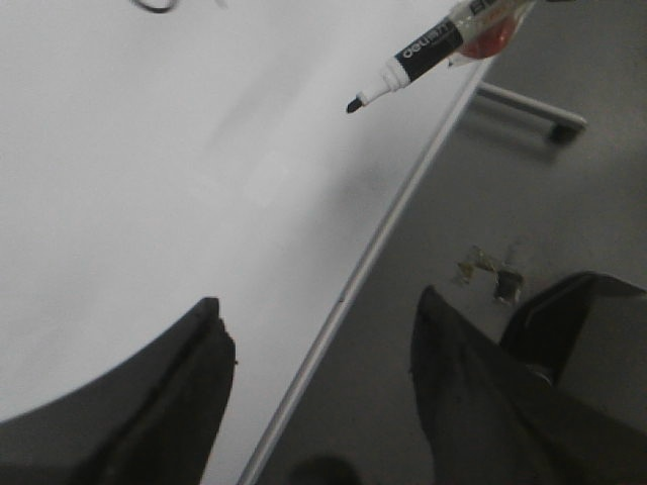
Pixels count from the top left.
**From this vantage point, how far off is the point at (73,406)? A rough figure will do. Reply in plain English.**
The z-distance from the camera to the point at (73,406) is 3 inches.

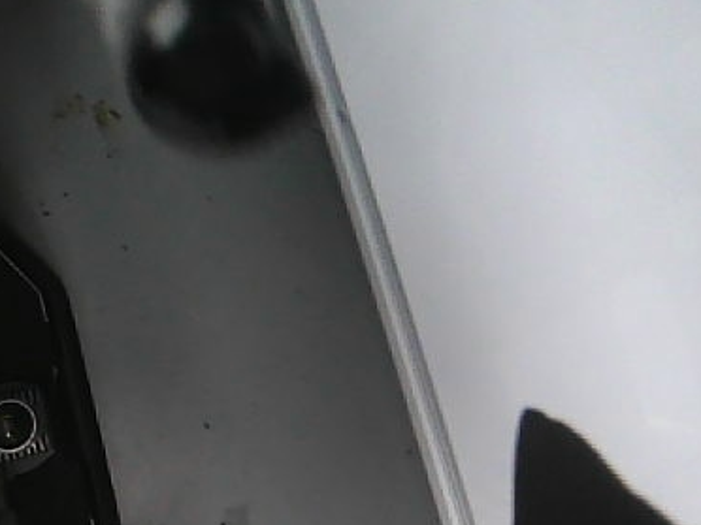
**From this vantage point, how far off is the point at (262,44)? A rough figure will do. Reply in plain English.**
The z-distance from the camera to the point at (262,44) is 4 inches.

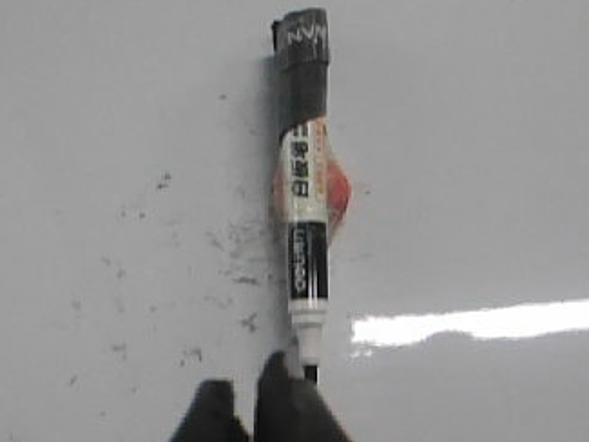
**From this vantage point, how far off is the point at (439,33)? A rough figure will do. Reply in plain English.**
The z-distance from the camera to the point at (439,33) is 14 inches.

